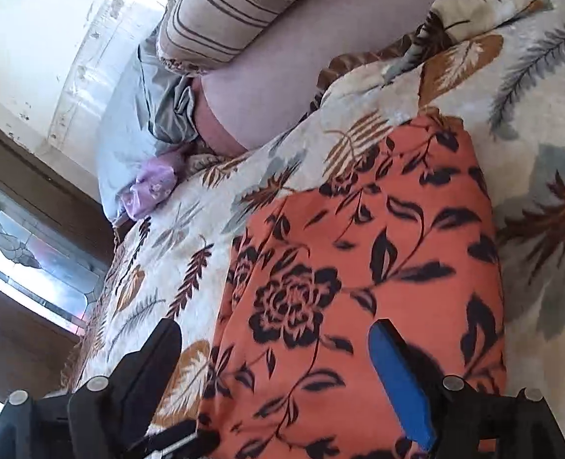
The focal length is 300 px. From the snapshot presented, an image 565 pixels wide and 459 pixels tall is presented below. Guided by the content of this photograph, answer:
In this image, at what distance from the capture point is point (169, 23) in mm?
368

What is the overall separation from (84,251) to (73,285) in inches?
6.12

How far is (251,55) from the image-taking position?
1.516ft

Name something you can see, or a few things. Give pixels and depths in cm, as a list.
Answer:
- pale blue pillow (129, 137): 69.6 cm

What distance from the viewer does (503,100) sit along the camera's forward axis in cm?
21.8

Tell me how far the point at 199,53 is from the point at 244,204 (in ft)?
0.867

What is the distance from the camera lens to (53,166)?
1.035 metres

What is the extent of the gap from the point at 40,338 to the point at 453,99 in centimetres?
135.1

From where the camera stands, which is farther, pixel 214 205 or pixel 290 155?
pixel 214 205

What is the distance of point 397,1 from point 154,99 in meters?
0.544

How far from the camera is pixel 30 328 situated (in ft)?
2.640

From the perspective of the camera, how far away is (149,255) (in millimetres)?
625

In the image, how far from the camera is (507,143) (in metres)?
0.195

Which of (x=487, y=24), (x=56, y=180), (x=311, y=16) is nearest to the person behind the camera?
(x=487, y=24)

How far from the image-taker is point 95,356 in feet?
1.881

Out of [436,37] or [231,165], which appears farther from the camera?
[231,165]

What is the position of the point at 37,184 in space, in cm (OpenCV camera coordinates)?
(-104.1, -20.3, 97.2)

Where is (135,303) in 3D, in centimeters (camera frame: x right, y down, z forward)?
(-29.7, 14.9, 55.1)
